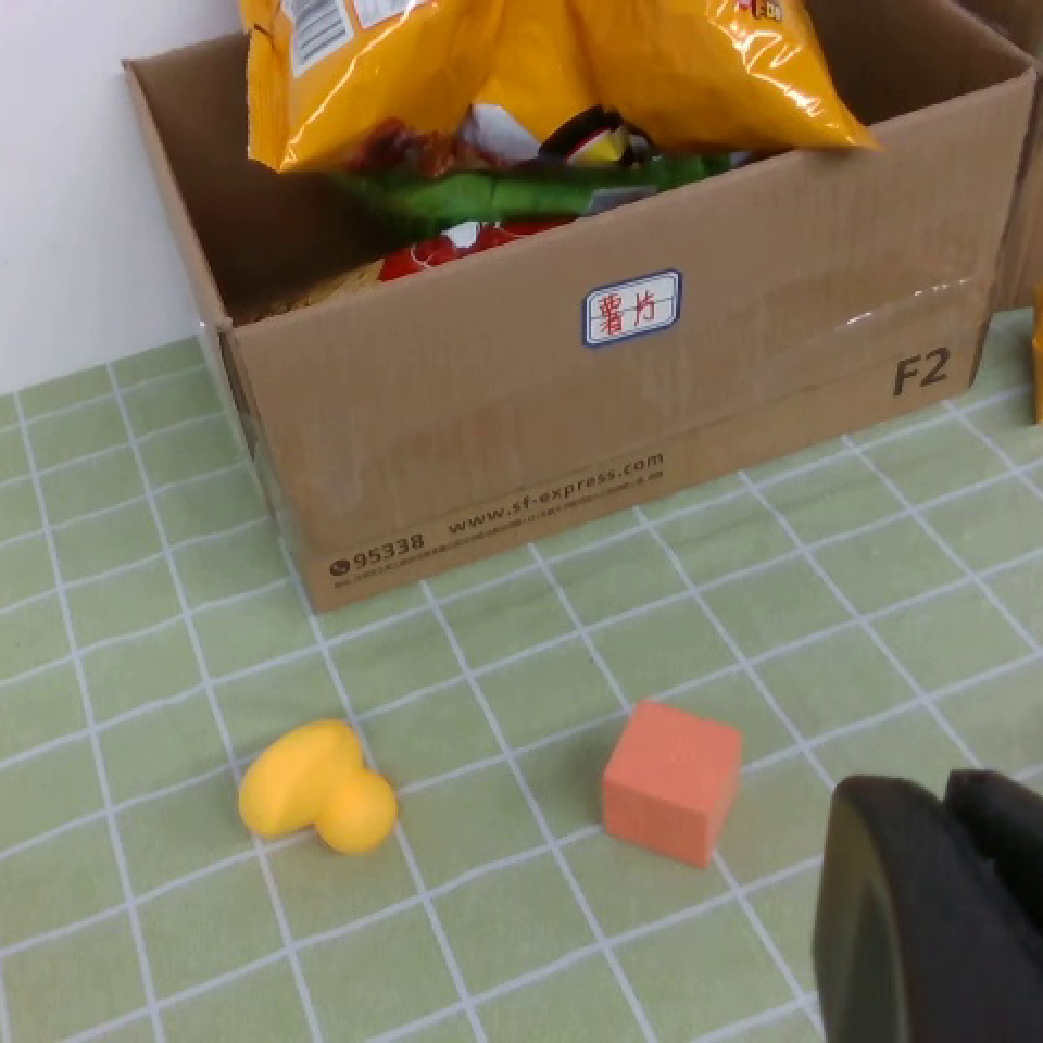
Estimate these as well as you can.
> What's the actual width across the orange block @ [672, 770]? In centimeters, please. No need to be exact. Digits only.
4
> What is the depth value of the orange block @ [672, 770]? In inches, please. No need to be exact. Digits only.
17
